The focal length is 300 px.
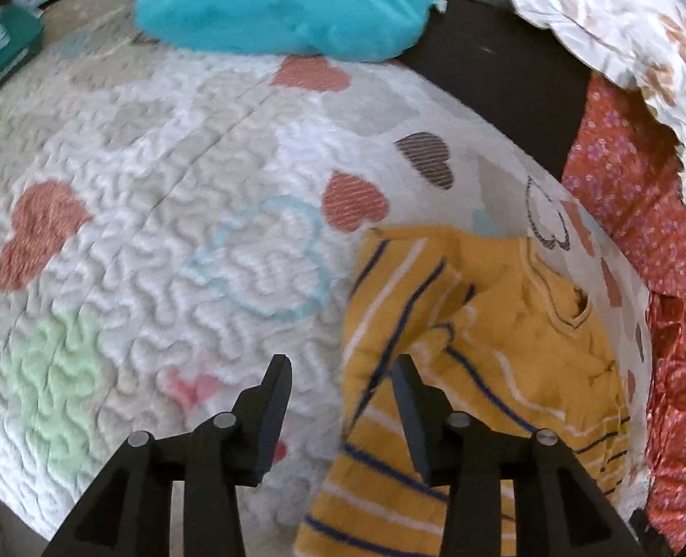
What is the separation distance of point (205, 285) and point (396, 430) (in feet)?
0.448

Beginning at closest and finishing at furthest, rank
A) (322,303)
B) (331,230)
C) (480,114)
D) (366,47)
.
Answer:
(322,303) → (331,230) → (366,47) → (480,114)

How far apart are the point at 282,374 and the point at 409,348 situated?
0.087 m

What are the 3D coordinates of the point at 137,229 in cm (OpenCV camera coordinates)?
(-13.6, -3.3, 16.5)

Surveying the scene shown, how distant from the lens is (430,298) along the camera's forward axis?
0.183m

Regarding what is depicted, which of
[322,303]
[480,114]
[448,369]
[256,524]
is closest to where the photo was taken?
[256,524]

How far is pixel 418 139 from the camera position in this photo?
29.9 centimetres

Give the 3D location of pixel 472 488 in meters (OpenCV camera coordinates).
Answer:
(0.028, 0.045, 0.049)

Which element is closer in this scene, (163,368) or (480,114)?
(163,368)

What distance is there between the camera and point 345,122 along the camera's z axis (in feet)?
0.894

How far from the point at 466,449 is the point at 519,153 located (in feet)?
1.611

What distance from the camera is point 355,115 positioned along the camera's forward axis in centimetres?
28.1

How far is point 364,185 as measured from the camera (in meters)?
0.250

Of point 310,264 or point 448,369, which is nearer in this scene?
point 448,369

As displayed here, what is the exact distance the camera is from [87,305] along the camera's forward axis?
0.132 meters

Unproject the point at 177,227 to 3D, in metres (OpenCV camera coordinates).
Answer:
(-0.111, -0.035, 0.177)

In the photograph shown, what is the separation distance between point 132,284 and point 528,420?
0.933 ft

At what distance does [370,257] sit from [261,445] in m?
0.141

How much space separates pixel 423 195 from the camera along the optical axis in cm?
26.9

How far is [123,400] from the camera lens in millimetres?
122

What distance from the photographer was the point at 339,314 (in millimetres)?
195

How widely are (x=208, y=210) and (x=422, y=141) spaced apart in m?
0.236

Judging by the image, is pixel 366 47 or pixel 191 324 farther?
pixel 366 47
